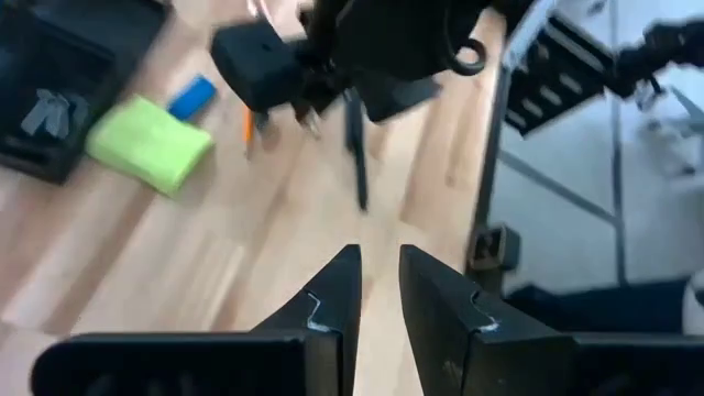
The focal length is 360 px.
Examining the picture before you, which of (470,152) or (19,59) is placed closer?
(19,59)

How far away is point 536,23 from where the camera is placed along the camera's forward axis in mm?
529

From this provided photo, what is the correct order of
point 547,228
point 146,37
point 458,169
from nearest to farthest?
point 146,37 < point 458,169 < point 547,228

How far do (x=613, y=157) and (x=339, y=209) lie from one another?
2329 mm

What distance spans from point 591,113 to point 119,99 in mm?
2504

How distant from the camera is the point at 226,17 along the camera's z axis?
15.12 inches

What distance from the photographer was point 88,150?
0.288 m

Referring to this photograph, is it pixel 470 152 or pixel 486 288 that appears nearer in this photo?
pixel 486 288

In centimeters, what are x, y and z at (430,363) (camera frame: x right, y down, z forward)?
(1.7, 3.6, 7.8)

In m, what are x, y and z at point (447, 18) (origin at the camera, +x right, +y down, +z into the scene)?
(0.041, -0.081, 0.158)

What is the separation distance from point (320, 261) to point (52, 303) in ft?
0.677

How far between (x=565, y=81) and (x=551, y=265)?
3.883 ft

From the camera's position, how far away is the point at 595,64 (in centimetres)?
61.9

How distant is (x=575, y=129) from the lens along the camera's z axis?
2.026 m

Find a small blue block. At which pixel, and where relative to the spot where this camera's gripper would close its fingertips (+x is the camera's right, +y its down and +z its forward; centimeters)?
(191, 97), offset (-16.4, -11.7, 22.7)

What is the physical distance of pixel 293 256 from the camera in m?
0.333

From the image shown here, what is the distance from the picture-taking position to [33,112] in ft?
0.912

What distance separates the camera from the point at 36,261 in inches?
10.22
